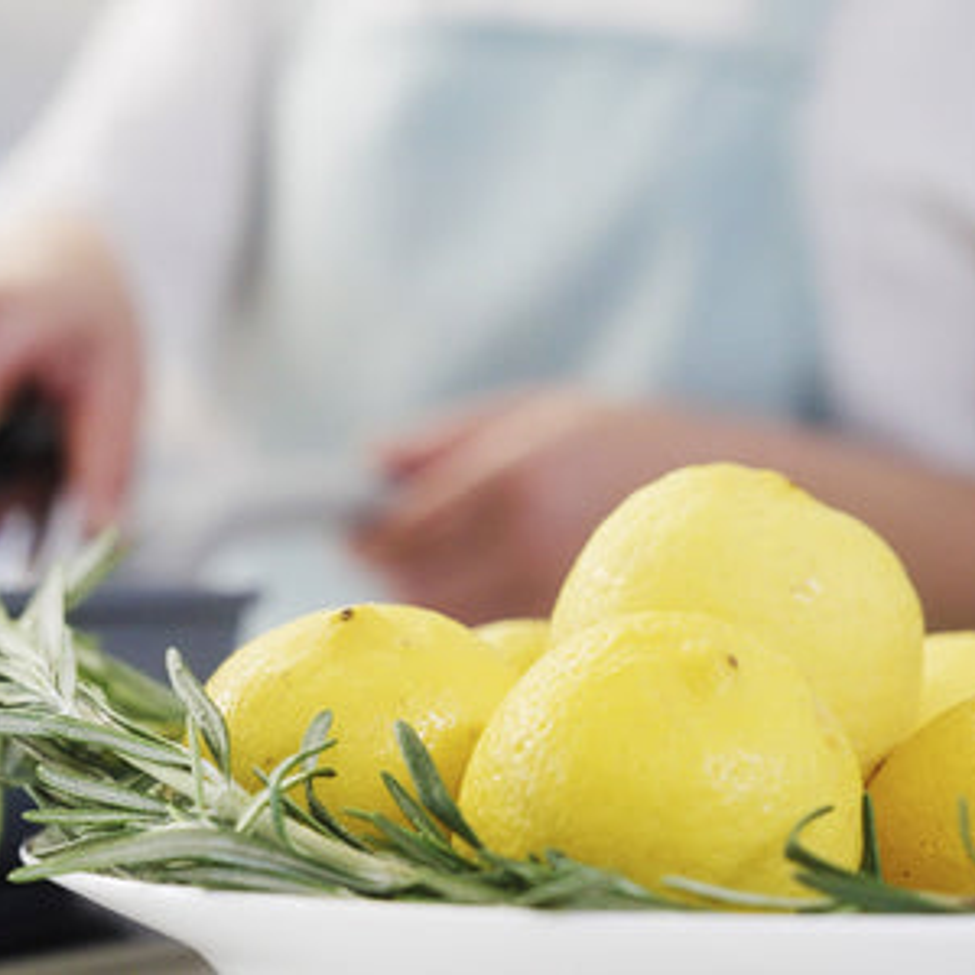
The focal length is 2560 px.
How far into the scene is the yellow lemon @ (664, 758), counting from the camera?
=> around 419 mm
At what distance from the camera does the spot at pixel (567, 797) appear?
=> around 419 mm
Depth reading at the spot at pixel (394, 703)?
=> around 470 mm
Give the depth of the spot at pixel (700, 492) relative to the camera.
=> around 473 mm
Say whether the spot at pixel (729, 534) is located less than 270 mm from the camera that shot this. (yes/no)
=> no
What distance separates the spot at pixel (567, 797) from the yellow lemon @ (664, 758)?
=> around 17 mm
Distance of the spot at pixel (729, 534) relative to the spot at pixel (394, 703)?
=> around 69 mm
